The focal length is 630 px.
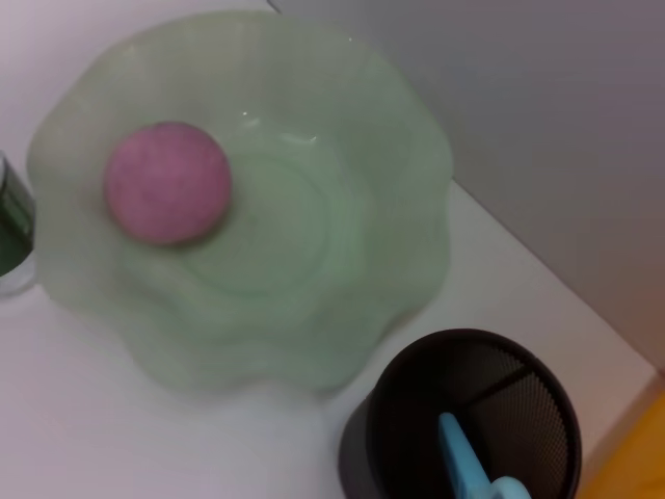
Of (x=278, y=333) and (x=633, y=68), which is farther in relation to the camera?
(x=278, y=333)

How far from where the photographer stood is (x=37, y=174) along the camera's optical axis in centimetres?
31.2

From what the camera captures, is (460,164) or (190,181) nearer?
(190,181)

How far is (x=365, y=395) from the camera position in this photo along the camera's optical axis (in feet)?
1.114

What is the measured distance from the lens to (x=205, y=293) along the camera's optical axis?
350 mm

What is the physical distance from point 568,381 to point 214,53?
0.274 metres

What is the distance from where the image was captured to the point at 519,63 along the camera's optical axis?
0.972 ft

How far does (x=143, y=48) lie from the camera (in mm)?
349

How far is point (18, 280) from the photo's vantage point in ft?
1.080

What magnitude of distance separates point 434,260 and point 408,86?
0.099 metres

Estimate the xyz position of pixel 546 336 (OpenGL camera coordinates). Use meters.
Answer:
(0.119, -0.049, -0.365)

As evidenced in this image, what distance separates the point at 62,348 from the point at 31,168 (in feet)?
0.309

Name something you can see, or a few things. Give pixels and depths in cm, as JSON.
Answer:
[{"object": "holder", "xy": [469, 416], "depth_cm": 30.5}, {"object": "green fruit plate", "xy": [343, 187], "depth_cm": 38.1}]

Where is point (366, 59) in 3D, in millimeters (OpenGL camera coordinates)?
(15, 109, -357)

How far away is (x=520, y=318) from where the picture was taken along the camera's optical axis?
14.48 inches

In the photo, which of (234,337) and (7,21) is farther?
(7,21)

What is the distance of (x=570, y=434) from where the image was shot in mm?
241

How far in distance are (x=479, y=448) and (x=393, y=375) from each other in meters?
0.086
